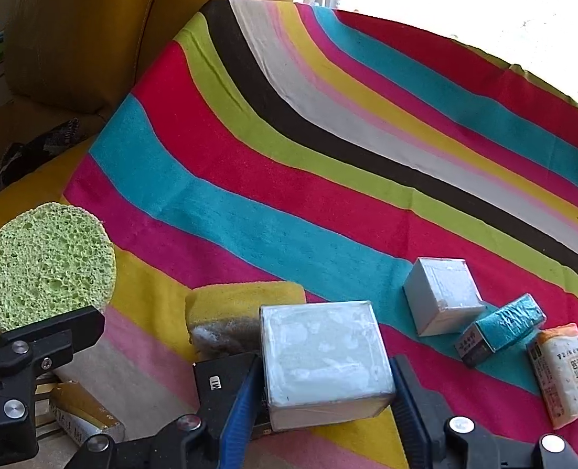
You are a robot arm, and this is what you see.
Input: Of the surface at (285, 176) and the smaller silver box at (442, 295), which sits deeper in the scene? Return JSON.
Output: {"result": "surface at (285, 176)"}
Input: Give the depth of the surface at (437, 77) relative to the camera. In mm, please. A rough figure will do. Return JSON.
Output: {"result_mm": 434}
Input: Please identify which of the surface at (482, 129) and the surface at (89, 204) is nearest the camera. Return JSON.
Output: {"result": "surface at (89, 204)"}
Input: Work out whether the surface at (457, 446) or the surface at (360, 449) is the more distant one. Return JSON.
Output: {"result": "surface at (360, 449)"}
